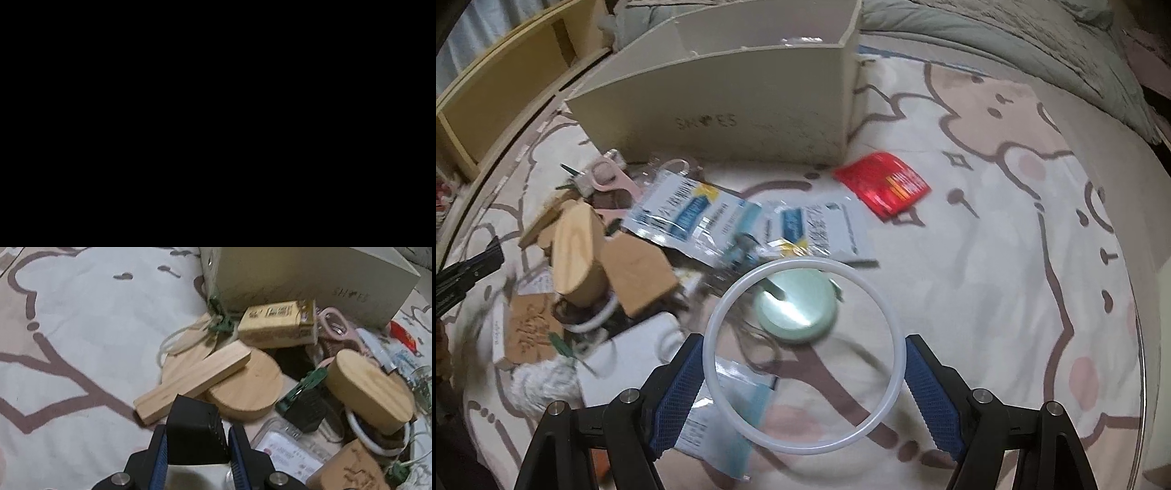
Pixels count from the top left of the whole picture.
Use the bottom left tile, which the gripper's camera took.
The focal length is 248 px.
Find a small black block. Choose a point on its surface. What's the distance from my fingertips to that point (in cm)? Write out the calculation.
Where the fingertips would meet: pixel (196, 434), depth: about 13.1 cm
Small black block: pixel (195, 436), depth: about 11.1 cm
Ahead = object depth - fingertip depth = 11.1 - 13.1 = -2.0 cm
Right of the fingertips: about 0.0 cm
Down from the fingertips: about -0.4 cm
Straight-line distance = sqrt(ahead^2 + right^2 + down^2) = sqrt((-2.0)^2 + 0.0^2 + (-0.4)^2) = 2.0 cm
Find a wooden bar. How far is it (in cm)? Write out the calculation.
Position in the image: (194, 378)
Opposite edges: (138, 415), (248, 347)
Apparent size = sqrt((248 - 138)^2 + (415 - 347)^2) = 129 px
Actual size: about 9.9 cm
Distance = focal length * actual size / apparent size = 248 * 9.9 / 129 = 19.0 cm
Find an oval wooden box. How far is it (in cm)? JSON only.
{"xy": [370, 390], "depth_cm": 16.1}
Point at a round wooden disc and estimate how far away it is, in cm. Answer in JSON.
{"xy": [250, 386], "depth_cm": 19.2}
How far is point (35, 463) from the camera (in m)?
0.131
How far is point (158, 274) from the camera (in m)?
0.304
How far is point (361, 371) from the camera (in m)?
0.173
